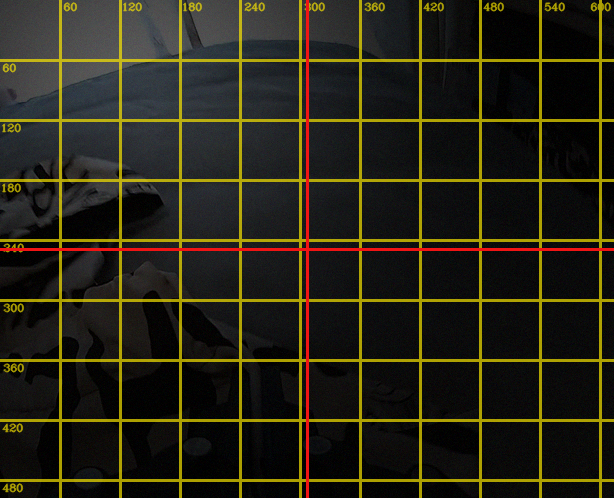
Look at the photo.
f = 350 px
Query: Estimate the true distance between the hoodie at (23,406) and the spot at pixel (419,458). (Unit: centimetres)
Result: 19.4 centimeters
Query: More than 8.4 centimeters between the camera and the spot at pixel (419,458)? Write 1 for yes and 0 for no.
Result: 1
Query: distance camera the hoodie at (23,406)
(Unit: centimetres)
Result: 10.9 centimeters
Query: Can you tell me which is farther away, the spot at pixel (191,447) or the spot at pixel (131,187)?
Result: The spot at pixel (131,187)
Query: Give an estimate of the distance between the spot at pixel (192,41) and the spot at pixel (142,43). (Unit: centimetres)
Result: 15.7 centimeters
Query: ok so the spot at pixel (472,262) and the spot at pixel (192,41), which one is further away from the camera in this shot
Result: The spot at pixel (192,41)
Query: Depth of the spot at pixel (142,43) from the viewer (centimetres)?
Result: 85.4 centimeters
